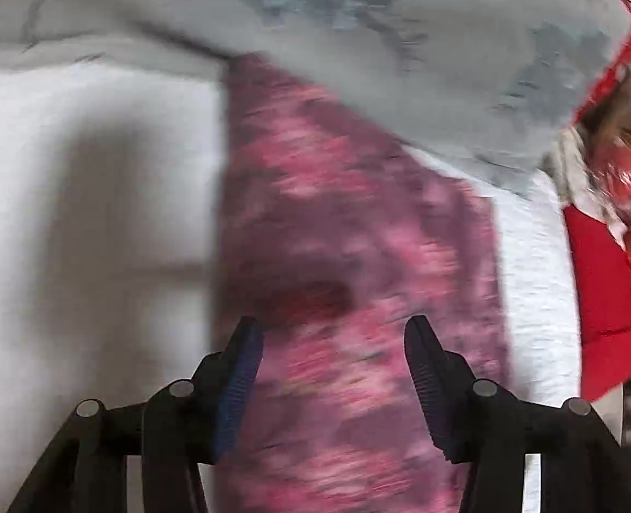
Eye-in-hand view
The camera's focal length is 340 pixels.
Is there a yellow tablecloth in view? no
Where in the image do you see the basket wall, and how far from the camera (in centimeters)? not visible
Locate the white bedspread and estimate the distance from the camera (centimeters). (67,229), 14.4cm
